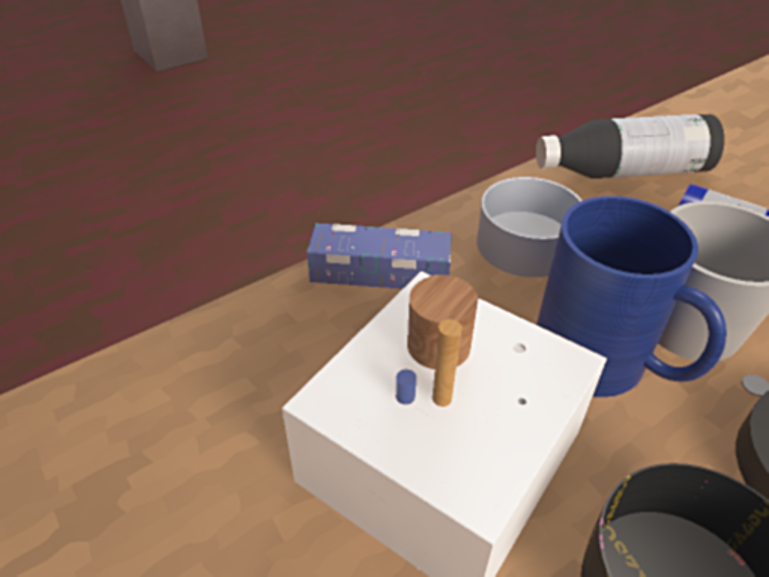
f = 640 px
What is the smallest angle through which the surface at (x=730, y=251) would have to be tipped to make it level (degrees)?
84
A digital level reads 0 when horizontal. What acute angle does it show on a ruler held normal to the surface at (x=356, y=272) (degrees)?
0
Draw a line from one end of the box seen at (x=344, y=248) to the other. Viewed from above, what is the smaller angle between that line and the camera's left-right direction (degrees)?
6
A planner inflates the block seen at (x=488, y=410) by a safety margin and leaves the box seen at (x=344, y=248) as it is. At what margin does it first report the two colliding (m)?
0.060
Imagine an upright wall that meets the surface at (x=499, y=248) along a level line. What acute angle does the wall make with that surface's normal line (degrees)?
90
